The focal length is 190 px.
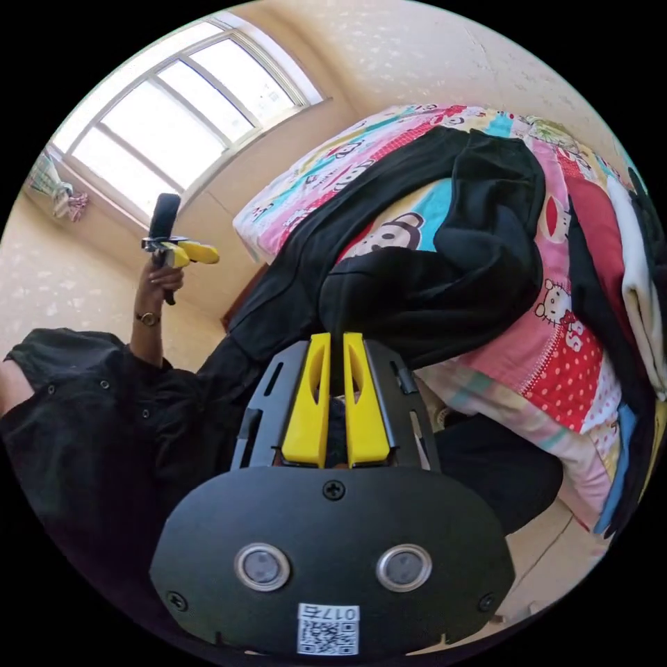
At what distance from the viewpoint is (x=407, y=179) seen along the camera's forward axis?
0.378 m

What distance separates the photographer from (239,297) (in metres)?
1.897

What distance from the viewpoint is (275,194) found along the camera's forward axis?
2.766ft

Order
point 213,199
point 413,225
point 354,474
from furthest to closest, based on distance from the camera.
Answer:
point 213,199 > point 413,225 > point 354,474

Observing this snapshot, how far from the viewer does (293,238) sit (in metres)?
0.437

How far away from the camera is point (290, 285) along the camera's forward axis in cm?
43.3

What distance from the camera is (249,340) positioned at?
1.267 feet

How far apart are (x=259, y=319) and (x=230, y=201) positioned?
1598 mm

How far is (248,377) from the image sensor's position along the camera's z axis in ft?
1.115

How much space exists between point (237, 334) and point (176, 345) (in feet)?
3.213

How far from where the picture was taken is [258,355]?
1.197ft

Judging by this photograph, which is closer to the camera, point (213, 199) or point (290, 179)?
point (290, 179)

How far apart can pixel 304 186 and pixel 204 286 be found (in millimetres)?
1399

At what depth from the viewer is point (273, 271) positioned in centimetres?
45.6

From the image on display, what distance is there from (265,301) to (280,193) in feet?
2.576

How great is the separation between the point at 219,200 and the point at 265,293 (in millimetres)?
1540

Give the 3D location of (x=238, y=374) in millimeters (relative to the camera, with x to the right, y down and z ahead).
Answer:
(-180, 63, 336)

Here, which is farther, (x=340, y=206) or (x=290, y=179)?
(x=290, y=179)

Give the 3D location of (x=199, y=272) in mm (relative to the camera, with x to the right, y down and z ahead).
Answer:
(-1230, -615, 1462)

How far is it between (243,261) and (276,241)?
1367 mm

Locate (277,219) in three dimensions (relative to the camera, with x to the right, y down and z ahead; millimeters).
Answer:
(-226, -475, 665)

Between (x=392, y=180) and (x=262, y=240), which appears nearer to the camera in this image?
(x=392, y=180)

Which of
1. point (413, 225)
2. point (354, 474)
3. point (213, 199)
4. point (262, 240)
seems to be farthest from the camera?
point (213, 199)
